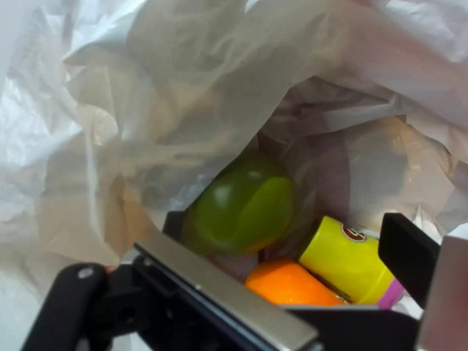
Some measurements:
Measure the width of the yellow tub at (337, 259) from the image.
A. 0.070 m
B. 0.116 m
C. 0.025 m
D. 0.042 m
D.
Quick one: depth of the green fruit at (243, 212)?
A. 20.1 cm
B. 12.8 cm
A.
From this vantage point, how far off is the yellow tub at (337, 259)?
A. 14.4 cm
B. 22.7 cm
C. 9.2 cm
B.
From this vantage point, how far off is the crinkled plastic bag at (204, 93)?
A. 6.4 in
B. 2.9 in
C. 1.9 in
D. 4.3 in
A.
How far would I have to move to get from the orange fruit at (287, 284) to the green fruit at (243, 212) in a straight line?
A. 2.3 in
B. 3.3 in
A.
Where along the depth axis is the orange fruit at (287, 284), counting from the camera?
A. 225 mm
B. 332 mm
A.
